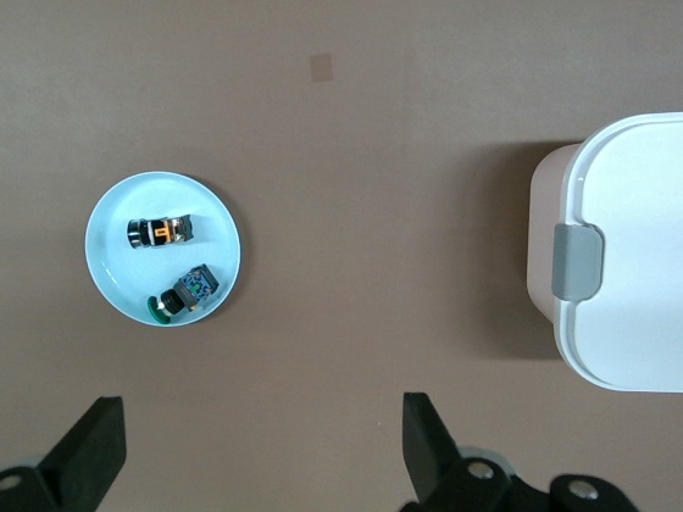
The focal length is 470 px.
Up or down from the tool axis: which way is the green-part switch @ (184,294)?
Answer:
down
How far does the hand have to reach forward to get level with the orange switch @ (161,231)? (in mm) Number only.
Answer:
367
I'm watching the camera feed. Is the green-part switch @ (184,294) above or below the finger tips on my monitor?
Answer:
Above.
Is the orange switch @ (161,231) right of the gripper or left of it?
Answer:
left
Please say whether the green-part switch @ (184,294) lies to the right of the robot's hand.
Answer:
No.
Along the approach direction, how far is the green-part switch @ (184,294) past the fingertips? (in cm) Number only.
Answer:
37.6
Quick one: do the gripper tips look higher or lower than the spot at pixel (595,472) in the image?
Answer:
Higher.
